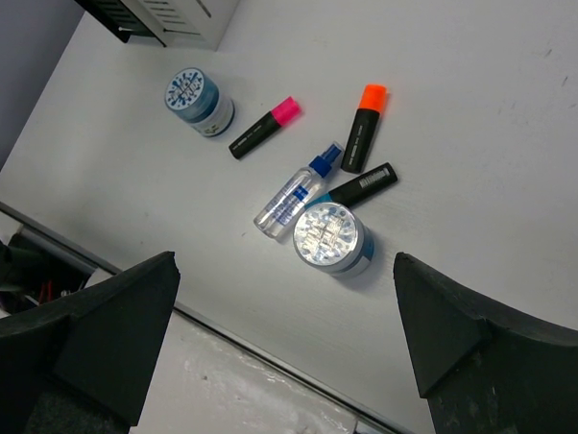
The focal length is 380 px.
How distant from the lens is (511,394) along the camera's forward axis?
2.57 inches

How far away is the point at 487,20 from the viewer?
16.15 inches

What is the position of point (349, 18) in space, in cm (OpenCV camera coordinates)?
(7.9, -26.1, 48.8)

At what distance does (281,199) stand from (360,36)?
0.777ft

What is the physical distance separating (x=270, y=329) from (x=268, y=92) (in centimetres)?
30.7

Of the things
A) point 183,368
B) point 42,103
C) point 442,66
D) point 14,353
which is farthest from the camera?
point 42,103

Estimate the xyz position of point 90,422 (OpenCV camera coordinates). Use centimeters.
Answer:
(-4.7, 4.9, 9.1)

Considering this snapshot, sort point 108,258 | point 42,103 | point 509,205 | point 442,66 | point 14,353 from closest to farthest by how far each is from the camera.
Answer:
1. point 14,353
2. point 509,205
3. point 442,66
4. point 108,258
5. point 42,103

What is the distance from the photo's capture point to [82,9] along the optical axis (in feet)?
2.574

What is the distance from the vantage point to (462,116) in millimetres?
393

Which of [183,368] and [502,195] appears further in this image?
[183,368]

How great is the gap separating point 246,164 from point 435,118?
235 millimetres

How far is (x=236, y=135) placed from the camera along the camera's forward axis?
0.511 metres

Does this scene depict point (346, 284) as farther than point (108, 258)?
No

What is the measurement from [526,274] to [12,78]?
89.9 centimetres

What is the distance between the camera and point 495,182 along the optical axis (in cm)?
36.3

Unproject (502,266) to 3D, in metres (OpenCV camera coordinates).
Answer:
(0.198, 0.046, 0.342)

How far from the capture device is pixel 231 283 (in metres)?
0.454

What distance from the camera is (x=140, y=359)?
117 mm

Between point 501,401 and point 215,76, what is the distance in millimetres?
565

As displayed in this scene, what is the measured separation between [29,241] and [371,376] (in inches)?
22.45

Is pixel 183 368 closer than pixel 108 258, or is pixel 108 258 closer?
pixel 183 368

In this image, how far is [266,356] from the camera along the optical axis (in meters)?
0.413
